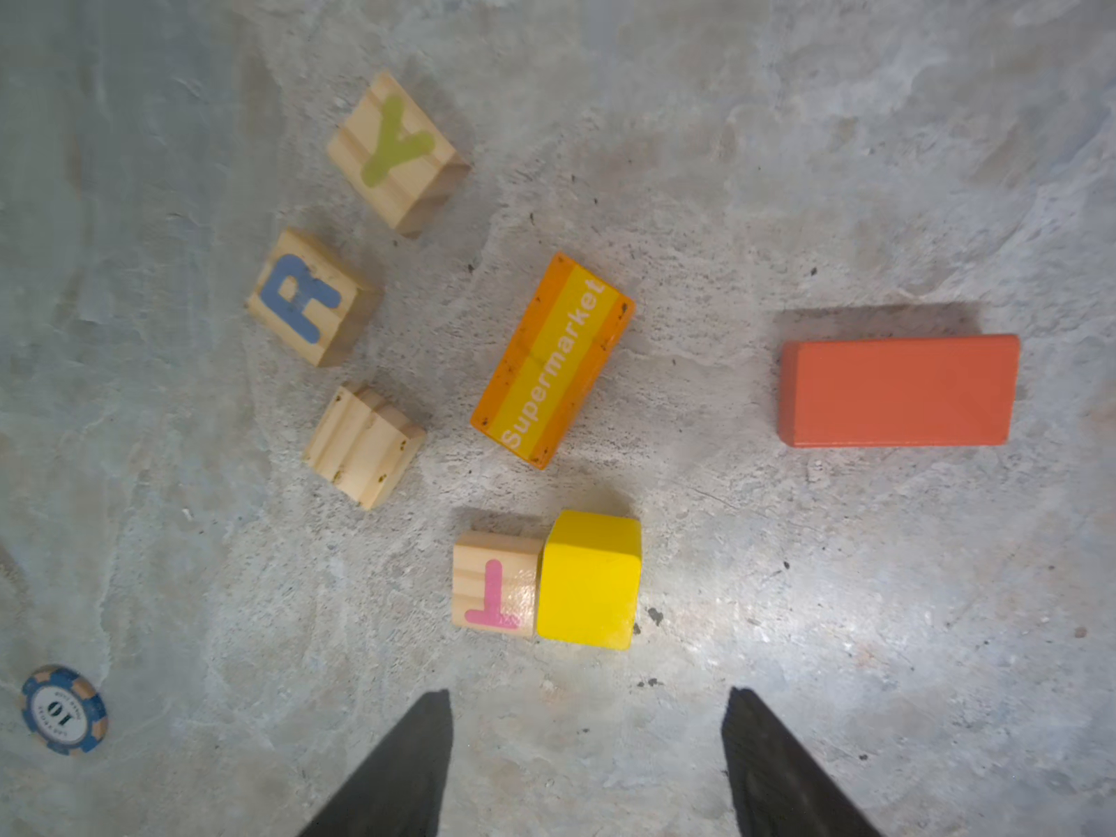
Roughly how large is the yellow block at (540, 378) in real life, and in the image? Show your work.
Physical span ≈ 5.7 cm
Edges: (503, 444), (598, 278)
Span in pixels = √((598 - 503)² + (444 - 278)²) = 191 px
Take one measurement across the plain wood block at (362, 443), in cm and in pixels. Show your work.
Physical span ≈ 3.2 cm
Edges: (324, 415), (402, 474)
Span in pixels = √((402 - 324)² + (474 - 415)²) = 98 px
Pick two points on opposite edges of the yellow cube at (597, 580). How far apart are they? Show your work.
Physical span ≈ 3.0 cm
Edges: (540, 572), (638, 586)
Span in pixels = √((638 - 540)² + (586 - 572)²) = 99 px
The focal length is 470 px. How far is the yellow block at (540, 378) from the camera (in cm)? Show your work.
Distance from the camera = focal length × physical span / span in pixels = 470 × 5.7 / 191 = 14.0 cm
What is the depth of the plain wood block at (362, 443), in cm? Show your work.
Distance from the camera = focal length × physical span / span in pixels = 470 × 3.2 / 98 = 15.3 cm
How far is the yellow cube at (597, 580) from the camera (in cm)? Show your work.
Distance from the camera = focal length × physical span / span in pixels = 470 × 3.0 / 99 = 14.2 cm
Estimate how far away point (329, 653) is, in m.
0.193
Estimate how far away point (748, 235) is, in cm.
14.7
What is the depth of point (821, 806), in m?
0.064
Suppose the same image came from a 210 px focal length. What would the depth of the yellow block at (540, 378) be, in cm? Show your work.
Distance from the camera = focal length × physical span / span in pixels = 210 × 5.7 / 191 = 6.3 cm
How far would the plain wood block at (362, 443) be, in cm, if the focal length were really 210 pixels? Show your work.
Distance from the camera = focal length × physical span / span in pixels = 210 × 3.2 / 98 = 6.9 cm
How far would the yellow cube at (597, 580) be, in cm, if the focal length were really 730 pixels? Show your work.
Distance from the camera = focal length × physical span / span in pixels = 730 × 3.0 / 99 = 22.1 cm
